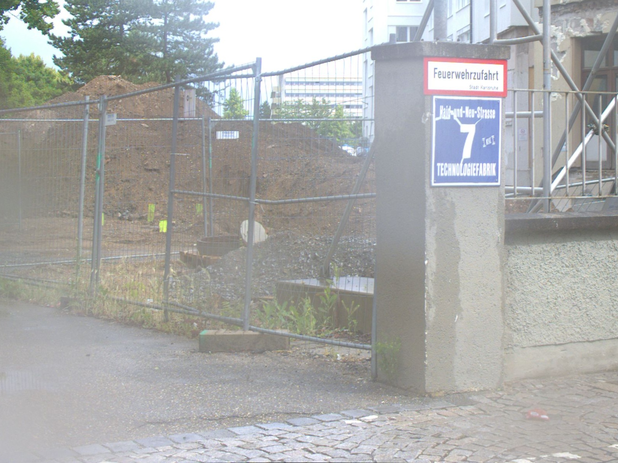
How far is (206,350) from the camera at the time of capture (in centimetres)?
930

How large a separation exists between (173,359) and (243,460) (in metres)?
2.79

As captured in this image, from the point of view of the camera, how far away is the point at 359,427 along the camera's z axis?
265 inches

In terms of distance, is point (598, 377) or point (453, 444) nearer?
point (453, 444)

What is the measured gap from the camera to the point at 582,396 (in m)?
7.77

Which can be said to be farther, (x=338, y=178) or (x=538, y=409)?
(x=338, y=178)

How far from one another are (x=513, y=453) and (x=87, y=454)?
6.53 ft

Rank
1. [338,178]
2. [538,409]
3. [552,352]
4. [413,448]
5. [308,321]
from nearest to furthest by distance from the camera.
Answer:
[413,448] → [538,409] → [552,352] → [308,321] → [338,178]

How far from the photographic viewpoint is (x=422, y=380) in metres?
7.38

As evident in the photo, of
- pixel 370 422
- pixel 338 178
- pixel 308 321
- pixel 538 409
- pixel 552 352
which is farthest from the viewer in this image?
pixel 338 178

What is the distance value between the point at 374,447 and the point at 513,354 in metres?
1.57

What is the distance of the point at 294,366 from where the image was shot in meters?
8.51

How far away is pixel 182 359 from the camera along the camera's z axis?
345 inches

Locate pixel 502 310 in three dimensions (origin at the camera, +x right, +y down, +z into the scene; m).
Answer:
(1.09, 0.44, 7.51)

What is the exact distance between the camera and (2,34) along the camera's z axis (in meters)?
36.9

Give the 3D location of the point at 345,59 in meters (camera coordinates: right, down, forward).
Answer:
(0.23, -1.06, 8.21)

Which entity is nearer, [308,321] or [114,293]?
[308,321]

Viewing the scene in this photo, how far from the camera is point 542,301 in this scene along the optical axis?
7.79 m

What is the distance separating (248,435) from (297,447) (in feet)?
1.02

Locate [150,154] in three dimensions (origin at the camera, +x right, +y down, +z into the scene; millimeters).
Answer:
(-3729, -1802, 31049)

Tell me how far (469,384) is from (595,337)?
3.36 feet

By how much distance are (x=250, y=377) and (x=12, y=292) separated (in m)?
6.09

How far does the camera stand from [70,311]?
11.9m
